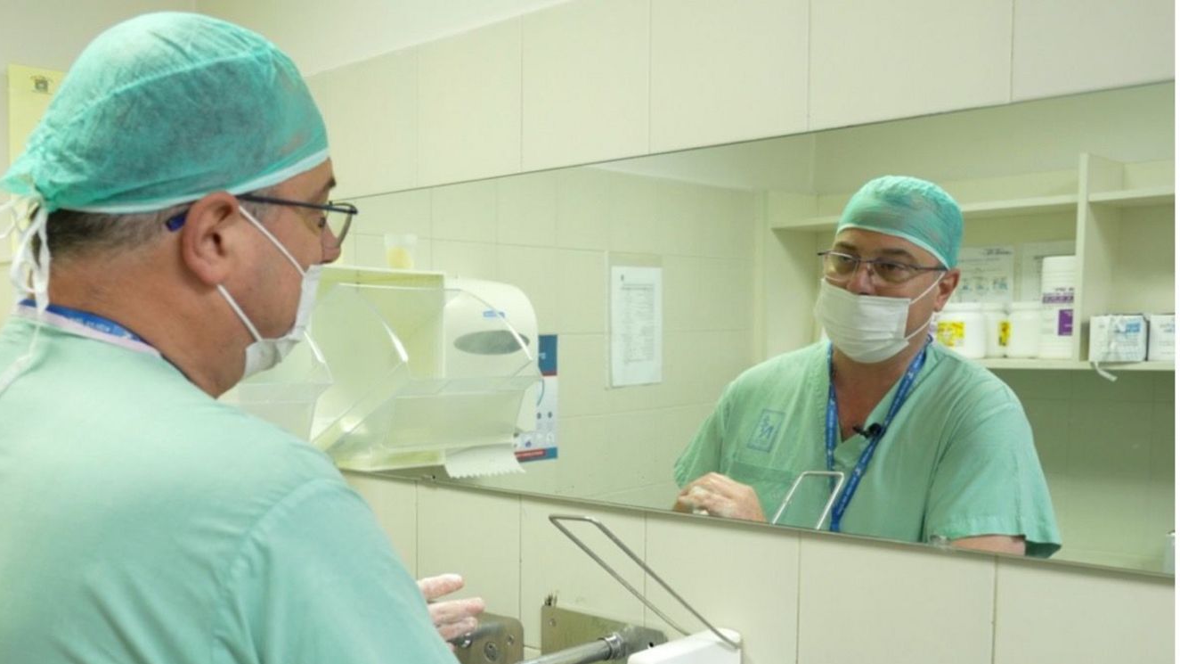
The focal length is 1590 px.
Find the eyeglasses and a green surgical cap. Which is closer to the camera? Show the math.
Eyeglasses: at (322, 222), depth ≈ 126.3 cm
Green surgical cap: at (171, 119), depth ≈ 114.4 cm
Depths: 114.4 < 126.3
Closer: green surgical cap
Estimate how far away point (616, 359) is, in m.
1.754
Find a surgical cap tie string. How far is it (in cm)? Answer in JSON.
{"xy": [23, 285], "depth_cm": 115.5}
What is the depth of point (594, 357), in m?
1.791
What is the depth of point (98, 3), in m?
2.285
